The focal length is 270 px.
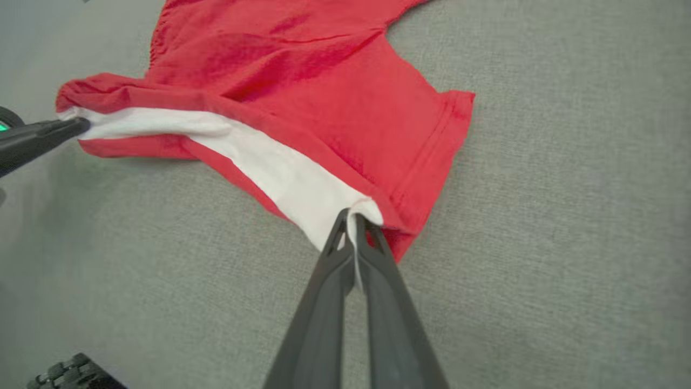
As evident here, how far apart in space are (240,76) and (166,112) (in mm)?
64

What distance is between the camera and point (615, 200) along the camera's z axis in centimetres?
14.7

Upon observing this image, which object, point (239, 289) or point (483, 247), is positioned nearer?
point (483, 247)

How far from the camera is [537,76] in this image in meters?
0.18

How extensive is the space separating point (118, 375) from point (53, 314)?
103 mm

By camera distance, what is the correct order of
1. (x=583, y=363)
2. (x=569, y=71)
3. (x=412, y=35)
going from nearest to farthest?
(x=583, y=363) < (x=569, y=71) < (x=412, y=35)

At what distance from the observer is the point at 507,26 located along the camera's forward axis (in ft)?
0.68

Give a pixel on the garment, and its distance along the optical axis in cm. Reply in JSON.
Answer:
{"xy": [324, 81], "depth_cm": 21.3}

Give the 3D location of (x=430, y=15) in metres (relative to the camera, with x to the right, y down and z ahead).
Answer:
(0.075, -0.154, 0.226)

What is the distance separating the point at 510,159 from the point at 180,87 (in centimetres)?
25.8

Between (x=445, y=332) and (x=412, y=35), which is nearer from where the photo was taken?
(x=445, y=332)

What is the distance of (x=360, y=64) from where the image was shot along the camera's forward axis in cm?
20.9

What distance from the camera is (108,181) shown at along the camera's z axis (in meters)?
0.24

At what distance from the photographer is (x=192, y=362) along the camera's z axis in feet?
0.60

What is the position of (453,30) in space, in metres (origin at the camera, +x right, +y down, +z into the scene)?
(0.089, -0.133, 0.215)

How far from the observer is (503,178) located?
16.4 cm

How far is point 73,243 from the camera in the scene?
23.9 centimetres

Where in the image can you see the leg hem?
(371, 209)

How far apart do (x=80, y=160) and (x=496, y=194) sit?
1.250ft
